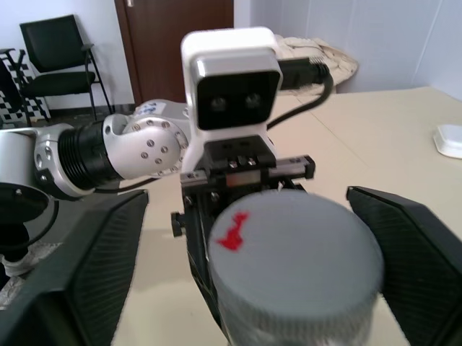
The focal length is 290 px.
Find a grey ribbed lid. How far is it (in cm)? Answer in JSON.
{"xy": [304, 269], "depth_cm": 7.2}
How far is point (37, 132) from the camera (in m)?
0.23
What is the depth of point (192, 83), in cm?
12.6
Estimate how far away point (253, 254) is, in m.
0.08
